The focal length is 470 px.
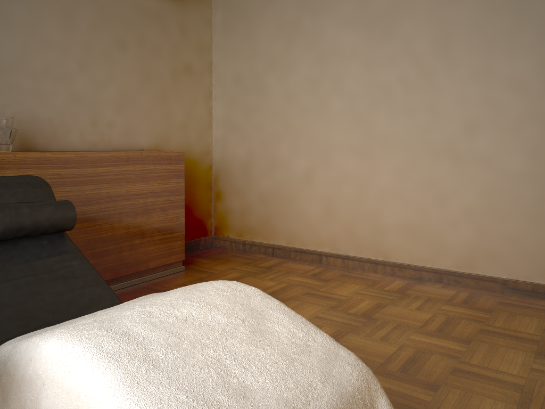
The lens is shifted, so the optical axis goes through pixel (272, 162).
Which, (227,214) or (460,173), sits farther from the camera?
(227,214)

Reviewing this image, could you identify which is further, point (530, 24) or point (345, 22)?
point (345, 22)

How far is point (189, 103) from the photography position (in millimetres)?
4134

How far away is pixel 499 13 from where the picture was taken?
2963 mm

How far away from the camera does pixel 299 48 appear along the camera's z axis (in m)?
3.82

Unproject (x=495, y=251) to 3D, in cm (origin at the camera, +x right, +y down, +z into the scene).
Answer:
(143, 57, 301)

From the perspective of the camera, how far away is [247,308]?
1.28 m

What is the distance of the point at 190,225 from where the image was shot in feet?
13.7

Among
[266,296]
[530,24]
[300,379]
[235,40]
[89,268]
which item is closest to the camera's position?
[300,379]

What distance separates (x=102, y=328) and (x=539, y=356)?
1938 mm

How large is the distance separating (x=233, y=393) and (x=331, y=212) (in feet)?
9.12

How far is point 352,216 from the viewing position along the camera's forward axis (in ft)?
11.8

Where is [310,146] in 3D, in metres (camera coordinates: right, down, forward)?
(0.30, -0.12, 3.79)

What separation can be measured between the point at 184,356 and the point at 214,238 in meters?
3.42

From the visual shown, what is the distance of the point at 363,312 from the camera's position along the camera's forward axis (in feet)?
8.66

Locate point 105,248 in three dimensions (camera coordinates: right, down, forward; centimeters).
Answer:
(-105, 54, 295)

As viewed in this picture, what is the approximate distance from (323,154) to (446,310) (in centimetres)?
150

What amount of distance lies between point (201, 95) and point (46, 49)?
145 cm

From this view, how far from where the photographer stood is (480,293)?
9.77ft

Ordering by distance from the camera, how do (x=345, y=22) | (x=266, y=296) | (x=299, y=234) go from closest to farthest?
(x=266, y=296)
(x=345, y=22)
(x=299, y=234)

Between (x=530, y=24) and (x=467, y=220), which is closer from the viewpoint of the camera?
(x=530, y=24)

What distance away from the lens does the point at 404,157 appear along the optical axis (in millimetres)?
3339

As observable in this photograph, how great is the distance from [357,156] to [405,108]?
502 millimetres
